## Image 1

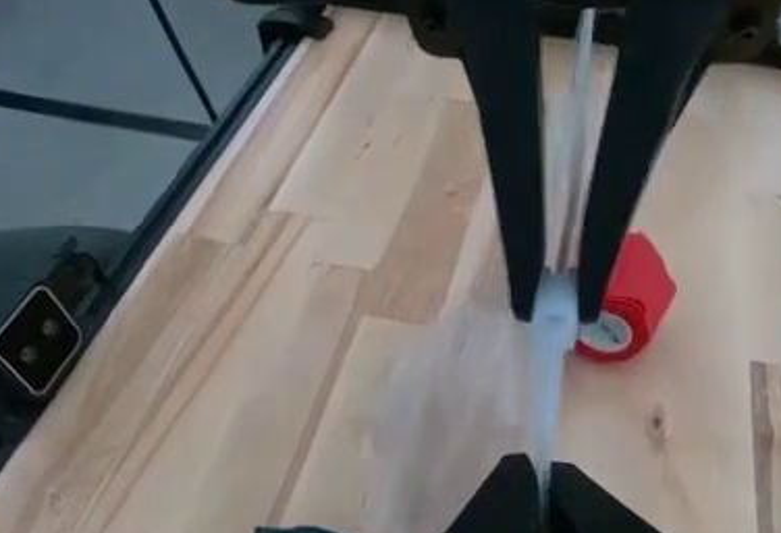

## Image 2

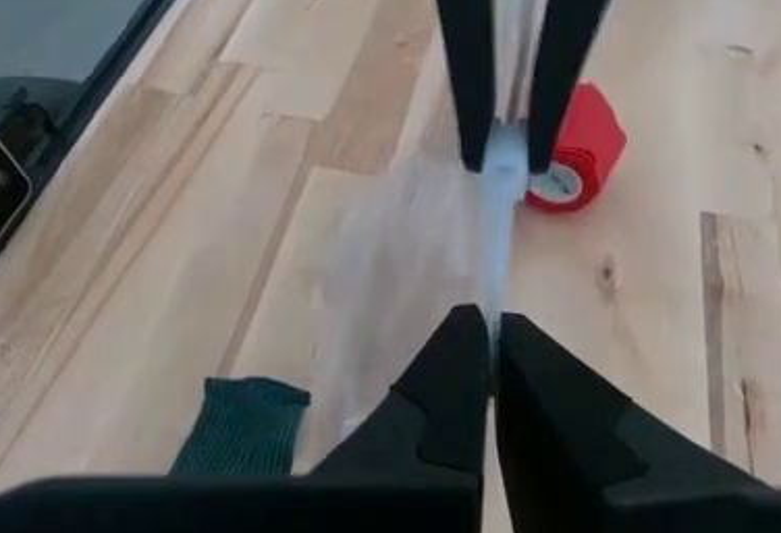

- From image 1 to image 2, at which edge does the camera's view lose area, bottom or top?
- top
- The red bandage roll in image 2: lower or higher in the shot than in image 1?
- higher
